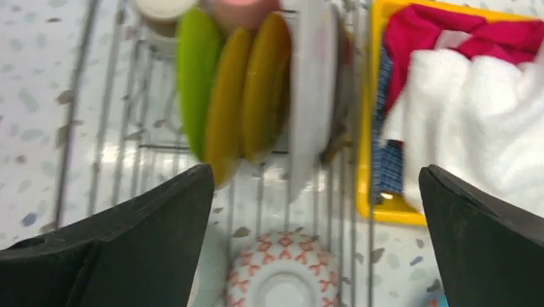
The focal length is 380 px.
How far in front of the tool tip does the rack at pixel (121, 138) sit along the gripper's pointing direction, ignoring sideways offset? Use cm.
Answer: 18.0
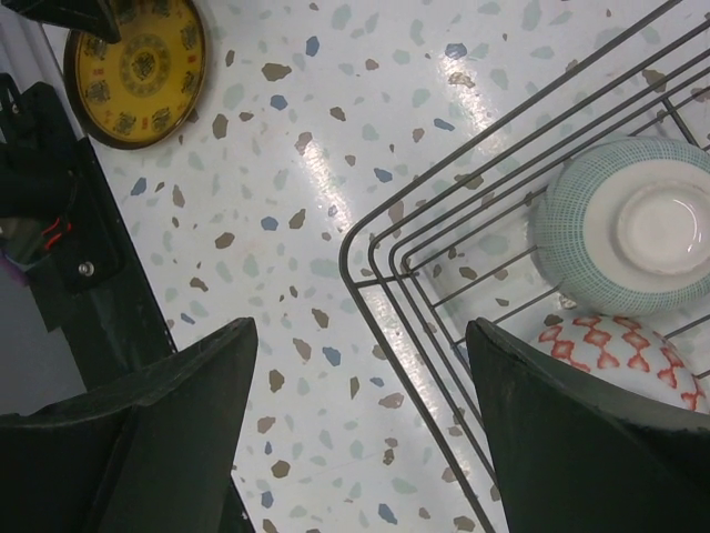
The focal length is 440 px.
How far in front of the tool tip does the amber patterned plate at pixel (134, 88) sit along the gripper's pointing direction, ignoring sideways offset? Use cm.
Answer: 29.9
